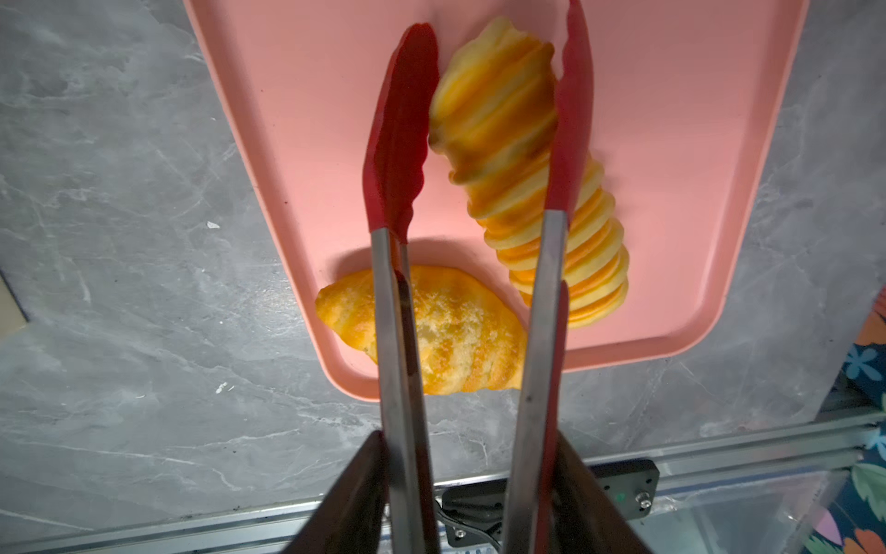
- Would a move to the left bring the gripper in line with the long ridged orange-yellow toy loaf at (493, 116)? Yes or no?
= No
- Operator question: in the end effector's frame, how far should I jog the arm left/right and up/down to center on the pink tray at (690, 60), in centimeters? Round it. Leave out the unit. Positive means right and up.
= [12, 10]
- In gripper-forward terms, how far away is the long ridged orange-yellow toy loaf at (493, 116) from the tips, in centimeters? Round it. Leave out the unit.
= 7
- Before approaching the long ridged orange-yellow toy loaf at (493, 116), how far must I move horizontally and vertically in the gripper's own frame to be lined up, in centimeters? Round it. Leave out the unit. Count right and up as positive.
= [1, 8]
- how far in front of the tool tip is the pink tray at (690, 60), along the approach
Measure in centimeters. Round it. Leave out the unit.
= 12
